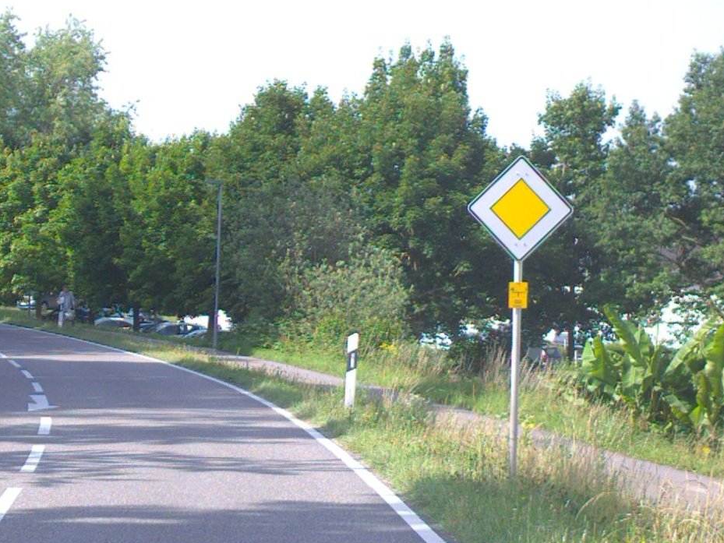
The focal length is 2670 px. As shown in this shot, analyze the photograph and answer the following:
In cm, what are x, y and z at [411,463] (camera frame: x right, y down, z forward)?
(46, 176, 2471)

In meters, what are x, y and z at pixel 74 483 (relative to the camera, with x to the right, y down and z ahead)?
(-2.51, 1.84, 23.21)

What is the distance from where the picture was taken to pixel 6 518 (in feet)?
63.5

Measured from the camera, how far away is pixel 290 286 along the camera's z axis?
75150mm

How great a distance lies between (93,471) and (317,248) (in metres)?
51.0

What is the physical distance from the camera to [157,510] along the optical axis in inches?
800

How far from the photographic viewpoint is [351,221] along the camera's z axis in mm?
75921

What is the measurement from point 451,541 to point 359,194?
197 feet

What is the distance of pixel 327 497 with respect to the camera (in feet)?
71.9

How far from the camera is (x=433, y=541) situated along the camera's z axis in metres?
18.1

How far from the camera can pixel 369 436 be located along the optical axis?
95.9ft

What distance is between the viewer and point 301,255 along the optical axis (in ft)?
248

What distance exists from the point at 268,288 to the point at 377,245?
331cm

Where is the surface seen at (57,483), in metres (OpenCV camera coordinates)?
(-2.67, 1.84, 23.24)

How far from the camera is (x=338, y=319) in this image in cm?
7046
